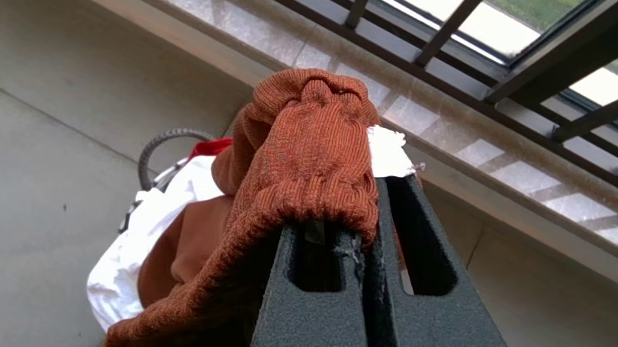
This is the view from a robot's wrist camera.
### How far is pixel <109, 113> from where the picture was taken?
About 85.2 centimetres

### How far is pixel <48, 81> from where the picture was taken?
About 84.7 centimetres

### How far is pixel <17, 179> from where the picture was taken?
About 83.7 centimetres

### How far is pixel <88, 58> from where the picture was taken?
About 85.4 centimetres

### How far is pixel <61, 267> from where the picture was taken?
About 83.4 centimetres

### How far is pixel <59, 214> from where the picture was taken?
About 83.8 centimetres

